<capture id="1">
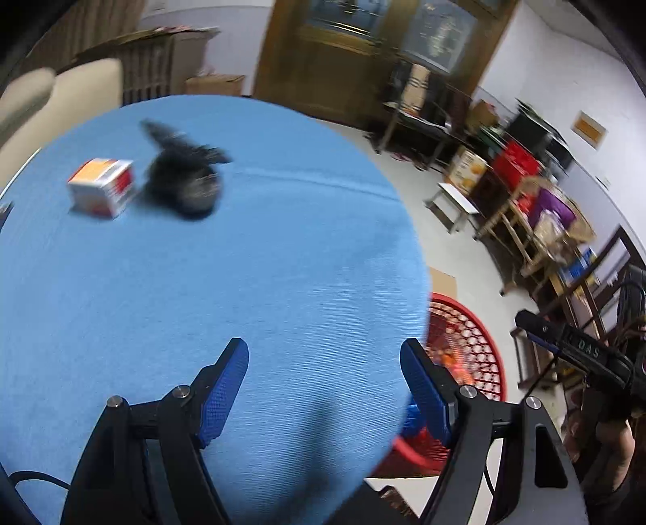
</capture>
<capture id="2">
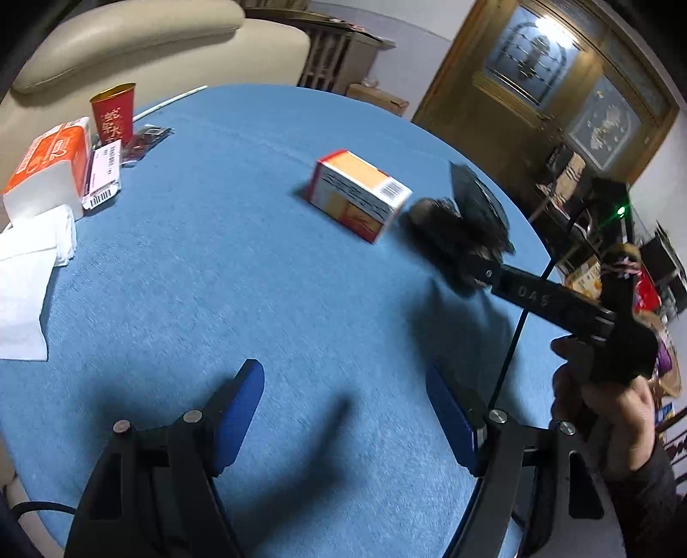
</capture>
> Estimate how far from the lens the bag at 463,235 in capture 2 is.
22.7 cm
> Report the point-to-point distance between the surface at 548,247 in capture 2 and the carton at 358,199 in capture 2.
281.0 cm
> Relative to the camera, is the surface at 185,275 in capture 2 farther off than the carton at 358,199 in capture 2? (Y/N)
N
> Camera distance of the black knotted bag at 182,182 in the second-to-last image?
20.1 cm
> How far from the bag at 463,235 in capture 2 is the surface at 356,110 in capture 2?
43.1 cm
